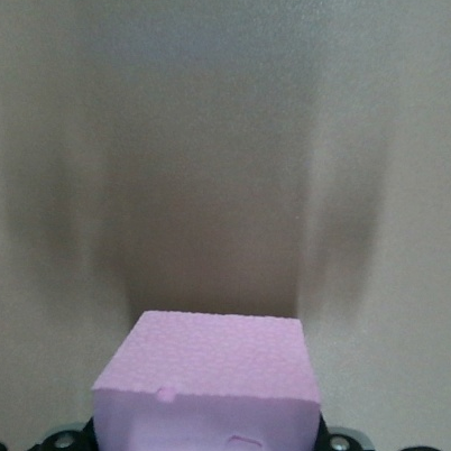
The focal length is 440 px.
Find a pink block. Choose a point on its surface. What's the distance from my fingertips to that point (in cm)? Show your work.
Where the fingertips would meet: pixel (214, 417), depth ≈ 16.4 cm
Pink block: pixel (206, 399), depth ≈ 11.0 cm
Forward = object depth − fingertip depth = 11.0 − 16.4 = -5.4 cm
Right of the fingertips ≈ 0.2 cm
Down from the fingertips ≈ -2.5 cm
Distance = √(forward² + right² + down²) = √((-5.4)² + 0.2² + (-2.5)²) = 6.0 cm
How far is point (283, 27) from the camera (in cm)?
15.4
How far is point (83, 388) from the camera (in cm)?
18.8
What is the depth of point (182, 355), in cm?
13.0
